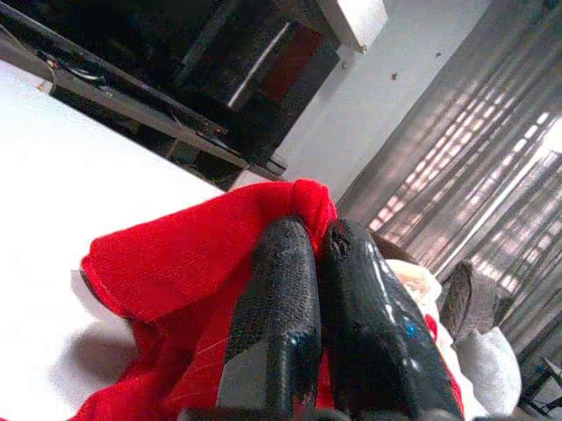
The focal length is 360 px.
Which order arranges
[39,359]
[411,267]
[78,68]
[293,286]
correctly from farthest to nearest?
[78,68]
[411,267]
[39,359]
[293,286]

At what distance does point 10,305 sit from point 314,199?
183mm

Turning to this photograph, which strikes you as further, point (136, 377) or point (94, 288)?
point (94, 288)

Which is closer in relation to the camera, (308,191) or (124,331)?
(308,191)

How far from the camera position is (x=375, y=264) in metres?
0.070

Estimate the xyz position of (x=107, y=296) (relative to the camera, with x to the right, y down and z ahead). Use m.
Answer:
(-0.112, 0.054, 0.226)

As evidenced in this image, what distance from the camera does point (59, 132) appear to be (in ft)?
1.439

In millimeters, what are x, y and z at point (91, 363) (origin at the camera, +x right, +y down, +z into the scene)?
(-99, 79, 184)

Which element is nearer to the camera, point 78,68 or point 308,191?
point 308,191

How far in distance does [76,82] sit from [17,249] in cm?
107.6

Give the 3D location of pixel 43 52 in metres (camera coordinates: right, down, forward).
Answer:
(-0.728, -0.491, 1.073)

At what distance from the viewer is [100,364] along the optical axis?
18.7cm

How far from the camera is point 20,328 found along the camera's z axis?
17.7cm

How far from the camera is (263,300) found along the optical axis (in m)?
0.063

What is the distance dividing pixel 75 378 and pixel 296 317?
6.49 inches

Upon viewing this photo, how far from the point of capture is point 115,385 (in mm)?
167

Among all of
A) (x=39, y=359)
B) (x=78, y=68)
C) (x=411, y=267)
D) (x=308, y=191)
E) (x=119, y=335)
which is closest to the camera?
(x=308, y=191)

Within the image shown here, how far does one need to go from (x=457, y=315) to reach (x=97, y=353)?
3.256 feet

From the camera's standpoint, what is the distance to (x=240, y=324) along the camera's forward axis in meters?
0.062

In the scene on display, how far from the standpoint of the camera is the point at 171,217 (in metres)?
0.127

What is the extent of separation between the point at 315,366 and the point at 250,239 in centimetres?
5.2

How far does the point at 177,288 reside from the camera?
5.32 inches

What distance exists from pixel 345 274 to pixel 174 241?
75 mm
